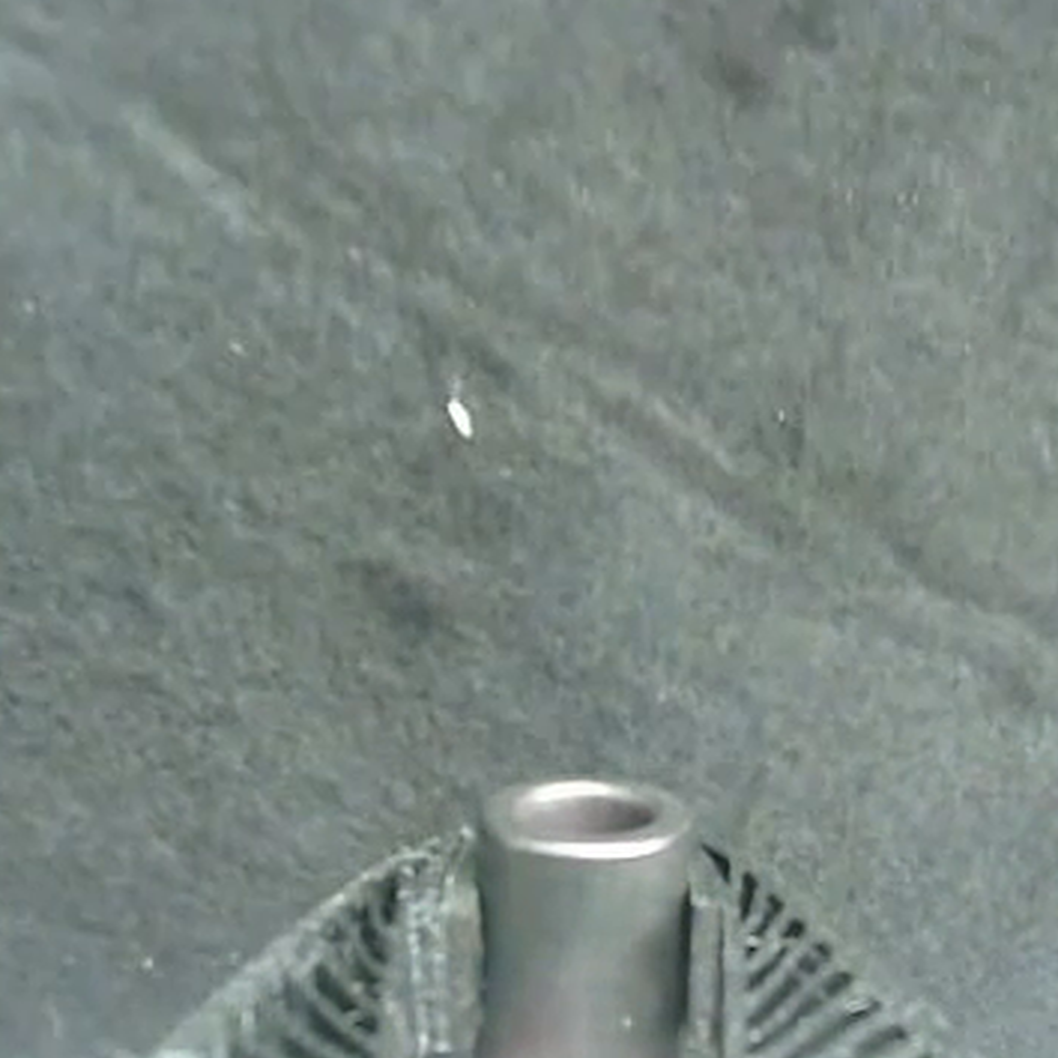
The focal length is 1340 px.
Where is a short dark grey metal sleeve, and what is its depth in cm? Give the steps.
Pixel: (581, 859)
Edges: (485, 1005), (685, 1005)
Size in the image = 685 - 485 = 200 px
Real size ~ 1.8 cm
Distance from the camera = focal length * real size / size in the image = 1340 * 1.8 / 200 = 12.1 cm
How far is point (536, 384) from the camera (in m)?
0.15
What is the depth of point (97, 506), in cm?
14.5
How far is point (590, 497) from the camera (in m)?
0.15
